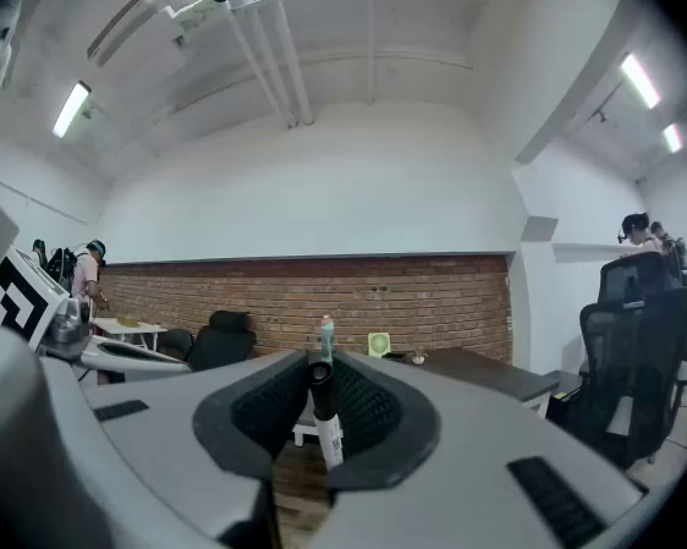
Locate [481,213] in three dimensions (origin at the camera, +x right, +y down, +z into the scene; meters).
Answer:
(1.081, -0.458, 1.237)

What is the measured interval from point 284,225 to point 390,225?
777mm

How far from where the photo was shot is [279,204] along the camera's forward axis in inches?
52.73

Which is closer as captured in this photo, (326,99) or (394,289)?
(394,289)

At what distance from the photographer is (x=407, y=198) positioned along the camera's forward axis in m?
1.29

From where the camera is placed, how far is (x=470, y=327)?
1240mm

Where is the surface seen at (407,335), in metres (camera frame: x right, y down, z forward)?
(0.457, 0.433, 1.262)

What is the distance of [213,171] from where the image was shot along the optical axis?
146.6 cm

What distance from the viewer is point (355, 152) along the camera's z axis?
4.568ft

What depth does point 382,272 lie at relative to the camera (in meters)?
1.35

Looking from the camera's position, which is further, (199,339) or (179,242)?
(179,242)

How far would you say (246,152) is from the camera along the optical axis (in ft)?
4.84

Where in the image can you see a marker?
(323, 417)

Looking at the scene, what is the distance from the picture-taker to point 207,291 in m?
1.40

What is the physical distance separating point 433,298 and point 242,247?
1487 mm

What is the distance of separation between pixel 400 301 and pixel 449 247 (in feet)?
1.68

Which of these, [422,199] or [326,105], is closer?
[422,199]

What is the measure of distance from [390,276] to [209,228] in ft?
5.16
